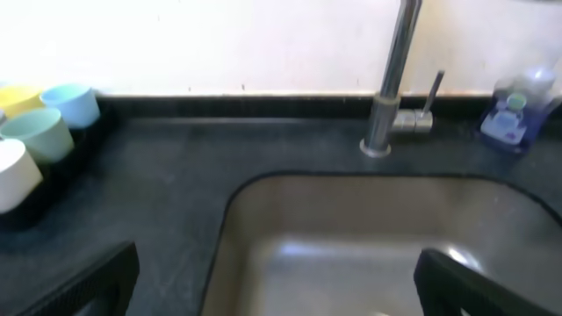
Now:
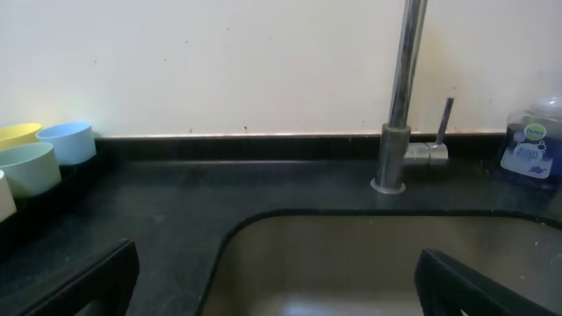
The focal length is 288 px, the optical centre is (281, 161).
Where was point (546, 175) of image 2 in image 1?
[518, 141]
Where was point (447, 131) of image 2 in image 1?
[437, 92]
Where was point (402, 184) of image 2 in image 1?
[388, 147]
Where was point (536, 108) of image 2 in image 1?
[522, 78]
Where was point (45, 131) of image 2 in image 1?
[47, 92]
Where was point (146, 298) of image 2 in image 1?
[169, 251]
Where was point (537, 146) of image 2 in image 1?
[515, 115]
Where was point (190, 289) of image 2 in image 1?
[204, 243]
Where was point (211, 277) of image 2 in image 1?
[220, 234]
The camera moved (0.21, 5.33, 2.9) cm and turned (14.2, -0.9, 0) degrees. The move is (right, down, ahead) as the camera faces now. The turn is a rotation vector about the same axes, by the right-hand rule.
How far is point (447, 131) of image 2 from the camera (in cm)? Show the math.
Same point in image 1: (437, 92)
Lens distortion: small
With the camera's turn undone = (437, 92) rotated by (-14.2, 0.9, 0) degrees = (438, 164)
Shift in y = 164 - 131 = 33 px
Pixels from centre = 164 - 161 = 3 px
Depth = (focal length · move down - pixels from centre · move ahead) / shift = (288 · 5.33 - 3 · 2.9) / 33 = (1535.04 - 8.7) / 33 = 1526.34 / 33 = 46.3 cm
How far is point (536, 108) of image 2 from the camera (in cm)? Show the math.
Same point in image 1: (522, 78)
Lens distortion: small
With the camera's turn undone = (522, 78) rotated by (-14.2, 0.9, 0) degrees = (520, 151)
Shift in y = 151 - 108 = 43 px
Pixels from centre = 151 - 161 = -10 px
Depth = (focal length · move down - pixels from centre · move ahead) / shift = (288 · 5.33 - (-10) · 2.9) / 43 = (1535.04 - (-29)) / 43 = 1564.04 / 43 = 36.4 cm
